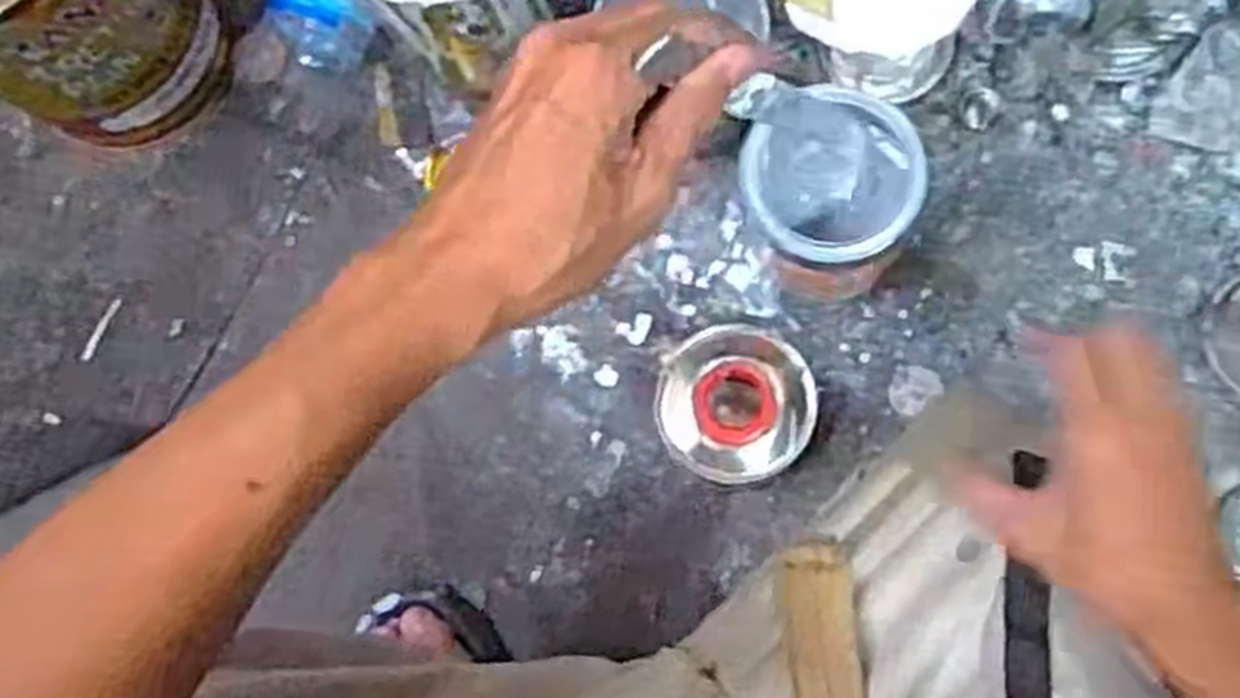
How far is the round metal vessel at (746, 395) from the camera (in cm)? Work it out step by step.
Edge pixels: (653, 404), (819, 404)
Real size ~ 10.8 cm
Size in pixels = 819 - 653 = 166 px
Focal length ~ 1120 px
Depth = focal length * real size / size in pixels = 1120 * 10.8 / 166 = 72.9 cm
